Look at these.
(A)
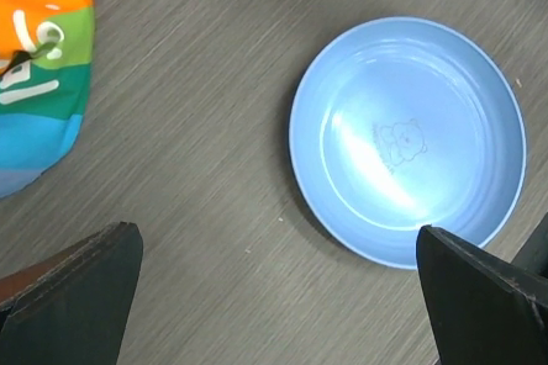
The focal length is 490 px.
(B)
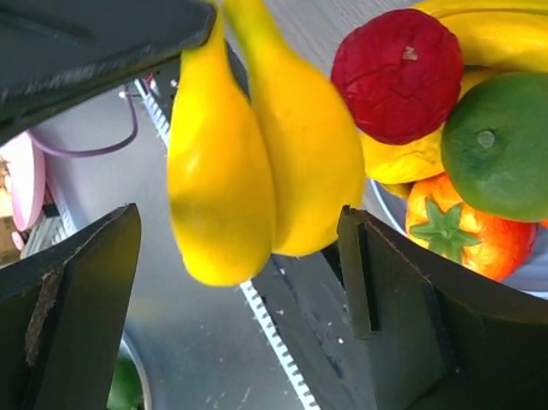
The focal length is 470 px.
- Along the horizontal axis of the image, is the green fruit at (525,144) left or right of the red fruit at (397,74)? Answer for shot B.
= right
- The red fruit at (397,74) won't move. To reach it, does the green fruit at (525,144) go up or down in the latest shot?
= up
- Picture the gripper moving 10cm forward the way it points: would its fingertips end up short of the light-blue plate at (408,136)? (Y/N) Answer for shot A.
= Y
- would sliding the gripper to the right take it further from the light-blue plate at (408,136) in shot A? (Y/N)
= N
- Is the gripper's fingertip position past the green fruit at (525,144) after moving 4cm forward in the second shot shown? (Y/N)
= N
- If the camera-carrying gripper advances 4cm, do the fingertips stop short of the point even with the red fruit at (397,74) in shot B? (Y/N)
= Y
